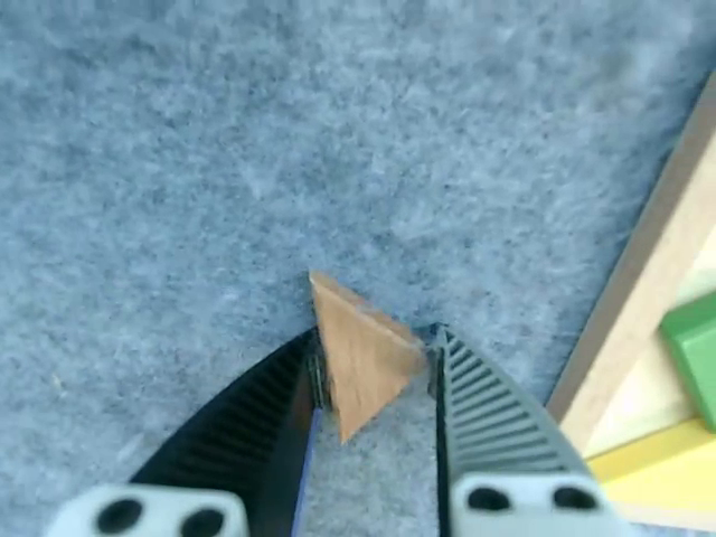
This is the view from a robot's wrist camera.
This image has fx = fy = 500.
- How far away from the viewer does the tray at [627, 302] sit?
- Roughly 10.1 cm
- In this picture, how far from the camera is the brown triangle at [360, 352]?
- Roughly 11.2 cm
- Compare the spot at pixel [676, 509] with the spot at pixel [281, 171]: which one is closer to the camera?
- The spot at pixel [281, 171]
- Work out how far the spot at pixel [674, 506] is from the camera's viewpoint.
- Roughly 13.1 cm
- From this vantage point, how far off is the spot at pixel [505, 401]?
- Roughly 9.4 cm
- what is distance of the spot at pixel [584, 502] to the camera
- Roughly 7.5 cm
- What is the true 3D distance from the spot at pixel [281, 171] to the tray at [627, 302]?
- Roughly 7.2 cm
